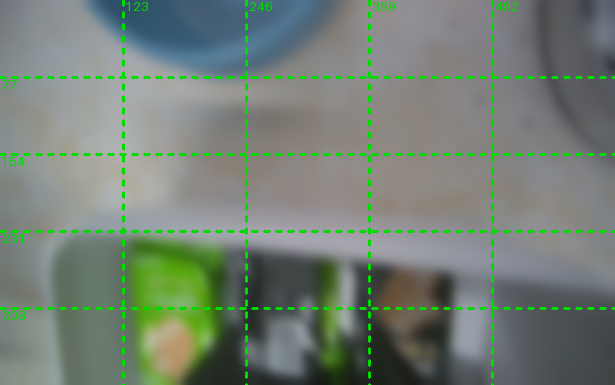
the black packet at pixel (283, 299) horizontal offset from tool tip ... 10 mm left.
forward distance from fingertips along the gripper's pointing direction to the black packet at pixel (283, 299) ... 5 mm.
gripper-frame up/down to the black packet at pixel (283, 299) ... 7 mm up.
